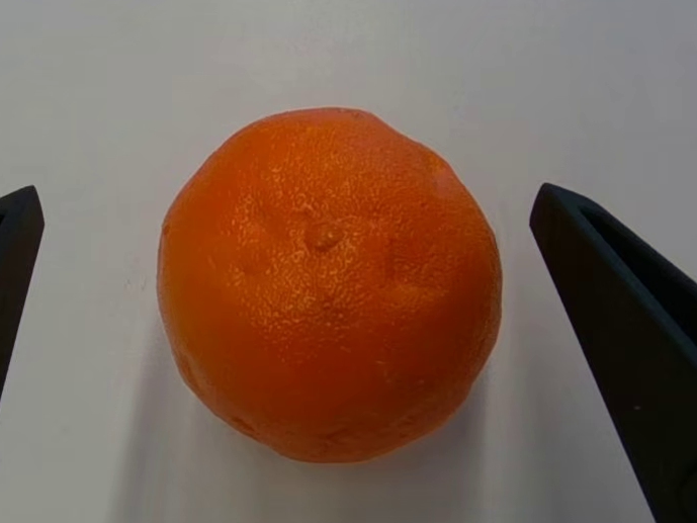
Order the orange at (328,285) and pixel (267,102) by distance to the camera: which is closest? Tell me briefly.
The orange at (328,285) is closer.
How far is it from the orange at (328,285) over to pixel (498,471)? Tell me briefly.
The distance is about 9 cm.
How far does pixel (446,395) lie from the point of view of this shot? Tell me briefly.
Depth: 13 cm.
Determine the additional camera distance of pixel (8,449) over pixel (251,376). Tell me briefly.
Approximately 6 cm.
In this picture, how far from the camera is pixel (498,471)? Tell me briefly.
I'd estimate 17 cm.
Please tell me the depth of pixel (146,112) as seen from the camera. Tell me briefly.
It's roughly 21 cm from the lens.
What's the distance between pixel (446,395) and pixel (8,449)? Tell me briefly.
I get 12 cm.
